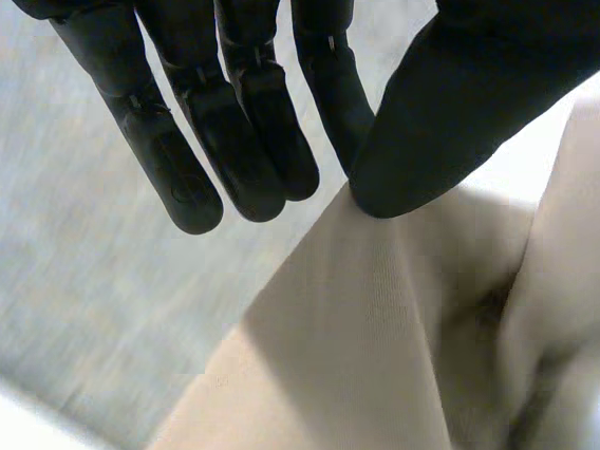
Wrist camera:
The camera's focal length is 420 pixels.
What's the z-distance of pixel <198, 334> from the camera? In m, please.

Approximately 0.496 metres

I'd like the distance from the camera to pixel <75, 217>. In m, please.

Approximately 0.456 metres

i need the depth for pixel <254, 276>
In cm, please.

Approximately 51.2 centimetres

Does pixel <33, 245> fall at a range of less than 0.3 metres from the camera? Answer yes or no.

No

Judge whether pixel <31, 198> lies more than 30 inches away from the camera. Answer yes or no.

No

